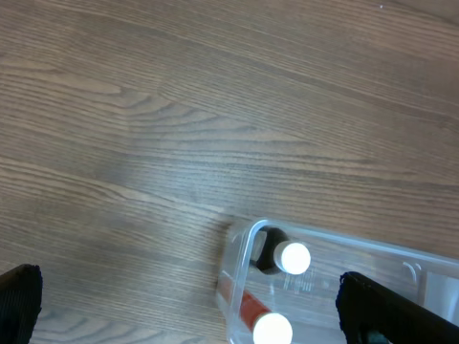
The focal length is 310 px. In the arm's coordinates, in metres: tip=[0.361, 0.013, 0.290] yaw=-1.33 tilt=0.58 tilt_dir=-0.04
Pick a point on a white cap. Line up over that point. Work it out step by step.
White cap: pixel (293, 256)
Where the gripper would land: (144, 222)
Error right in the image ≈ 0.137 m
Error up in the image ≈ -0.025 m
Image right, in the arm's axes = (cos(yaw), sin(yaw)) = (cos(-1.33), sin(-1.33)) = (0.238, -0.971)
Image up, in the arm's axes = (-sin(yaw), cos(yaw)) = (0.971, 0.238)
Move = error right × image right + error up × image up = 0.137 × (0.238, -0.971) + (-0.025) × (0.971, 0.238) = (0.008, -0.139) m
Target = tip + move = (0.361, 0.013) + (0.008, -0.139) = (0.369, -0.126) m
Length of the move = √(0.008² + (-0.139)²) = 0.139 m
Already lined up (within 0.02 m)? 0.139 ≥ 0.02, so no
